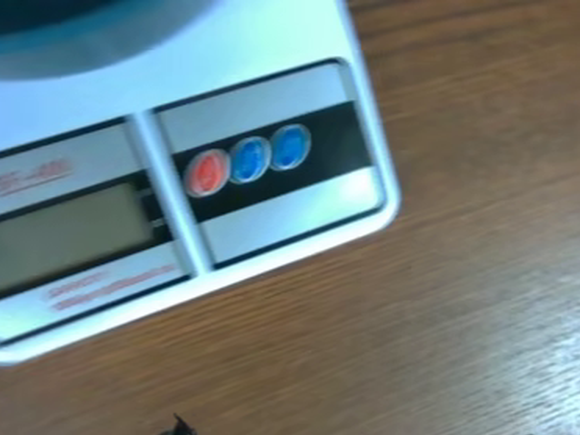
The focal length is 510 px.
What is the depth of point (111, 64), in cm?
15.7
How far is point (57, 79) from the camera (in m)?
0.154
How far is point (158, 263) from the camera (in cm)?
17.1
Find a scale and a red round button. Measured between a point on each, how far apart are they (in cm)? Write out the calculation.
Scale: at (91, 193), depth ≈ 16.2 cm
Red round button: at (207, 177), depth ≈ 17.1 cm
Gap across the image ≈ 3.5 cm
Depth gap = 17.1 - 16.2 = 0.9 cm
Distance = √(gap across the image² + depth gap²) = √(3.5² + 0.9²) = 3.6 cm
